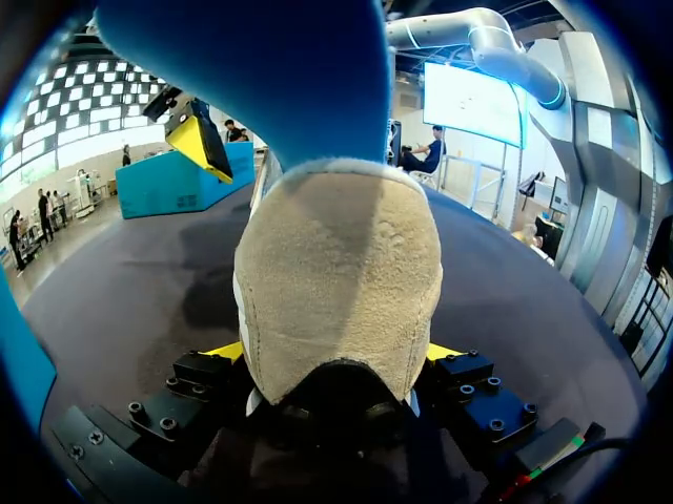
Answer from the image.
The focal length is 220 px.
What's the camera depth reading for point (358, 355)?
6 cm

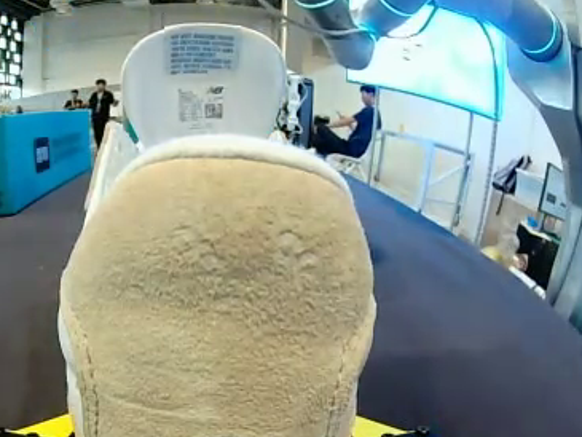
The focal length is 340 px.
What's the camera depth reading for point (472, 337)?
22 cm

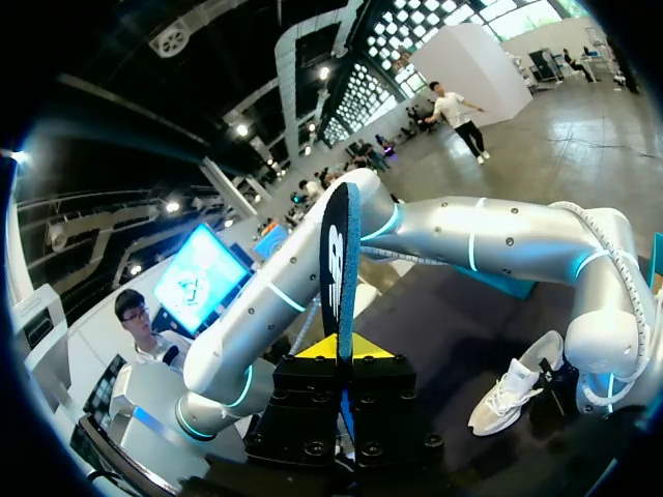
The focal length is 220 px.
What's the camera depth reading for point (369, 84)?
582 cm

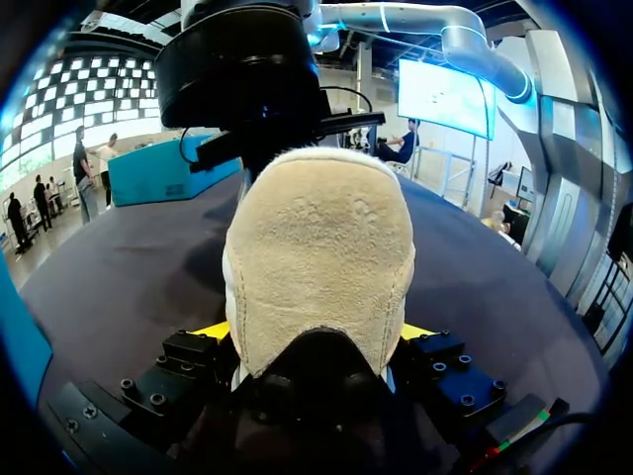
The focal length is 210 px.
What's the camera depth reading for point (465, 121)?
129 cm

